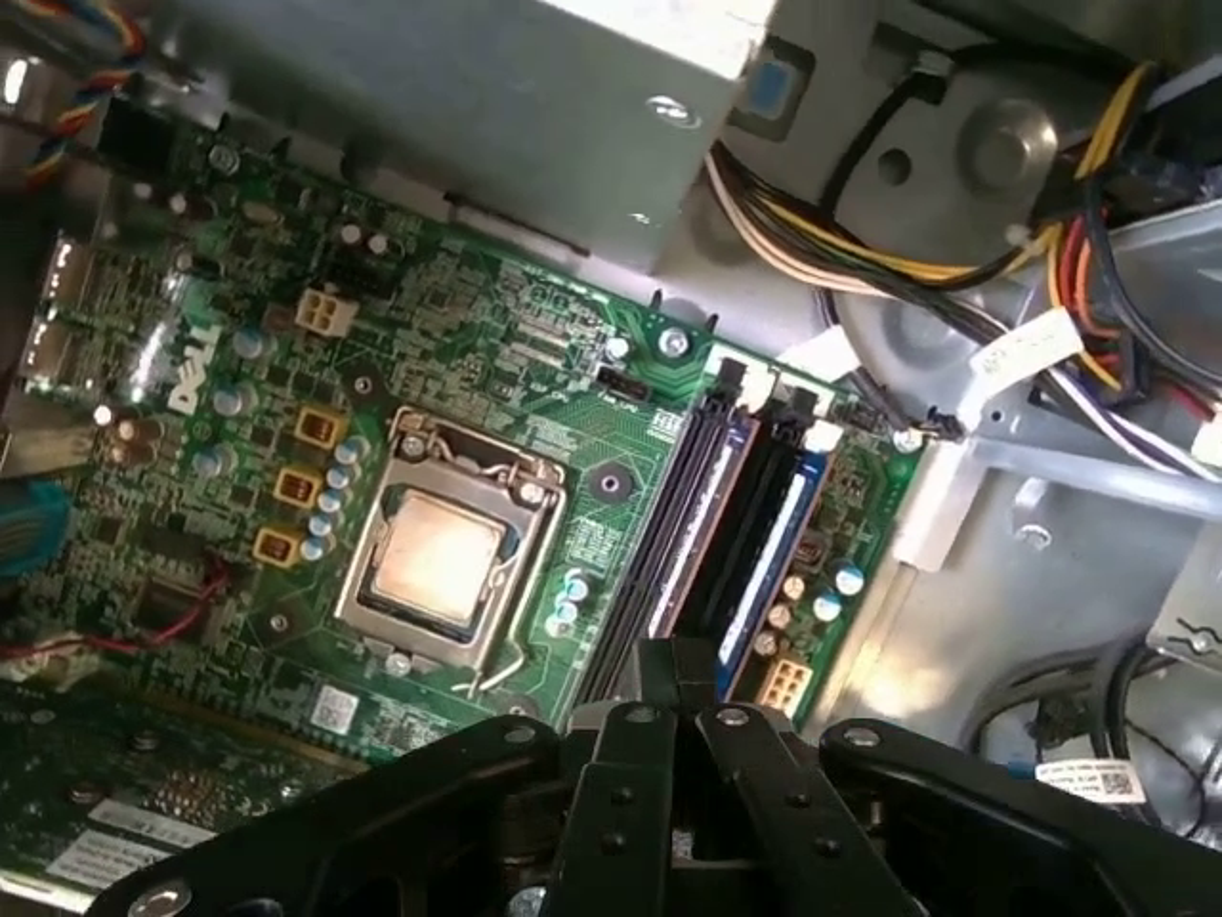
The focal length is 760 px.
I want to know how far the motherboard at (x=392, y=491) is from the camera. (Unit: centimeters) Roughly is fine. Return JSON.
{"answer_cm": 21}
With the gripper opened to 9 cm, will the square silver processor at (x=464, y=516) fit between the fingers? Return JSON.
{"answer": true}
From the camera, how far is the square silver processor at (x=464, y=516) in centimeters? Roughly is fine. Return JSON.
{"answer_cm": 21}
